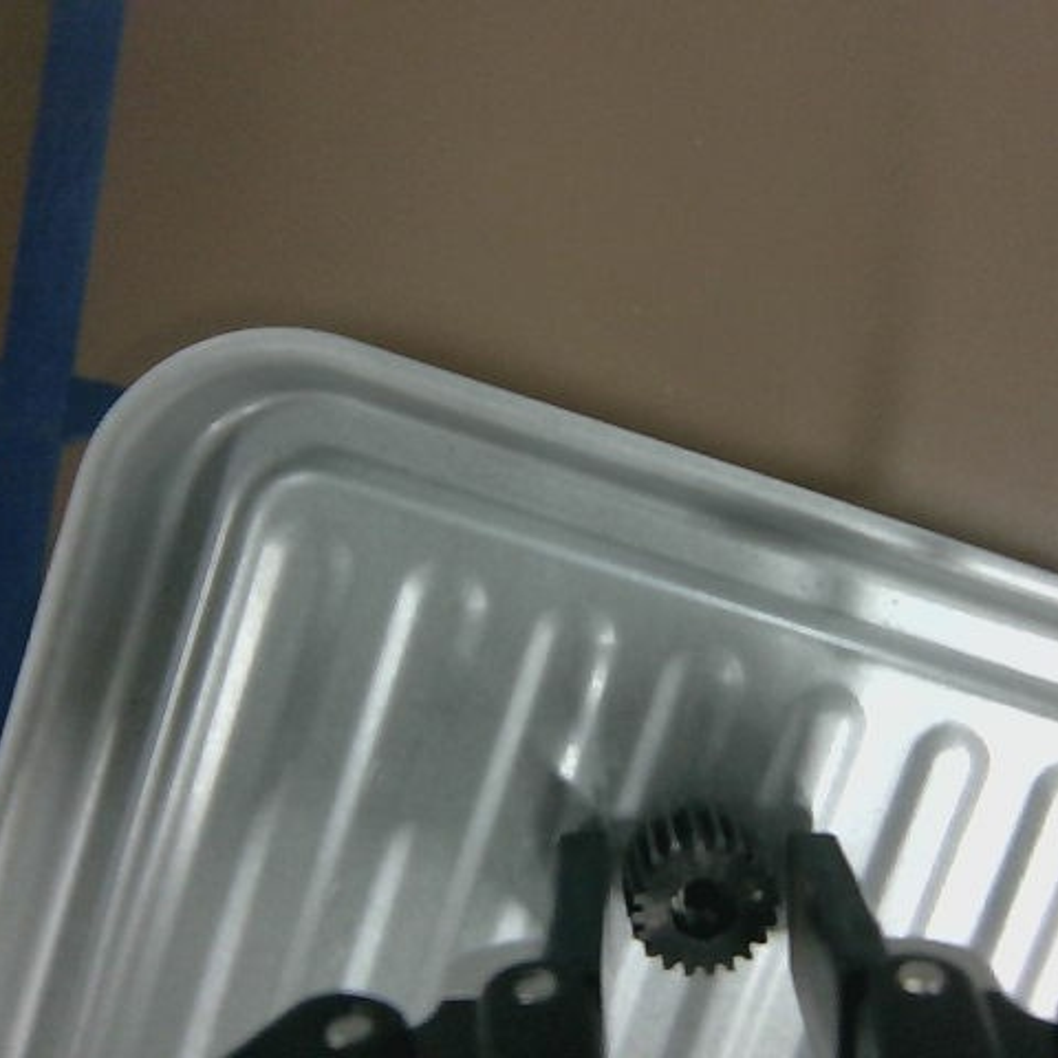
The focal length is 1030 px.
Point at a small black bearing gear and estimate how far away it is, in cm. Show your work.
Position in the image: (697, 887)
Endpoints: (679, 810), (718, 964)
Apparent size = √((718 - 679)² + (964 - 810)²) = 159 px
Actual size ≈ 2.1 cm
Depth = focal length × actual size / apparent size = 1030 × 2.1 / 159 = 13.6 cm
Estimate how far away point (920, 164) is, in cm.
14.9
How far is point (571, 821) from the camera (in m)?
0.154
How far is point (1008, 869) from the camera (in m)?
0.159
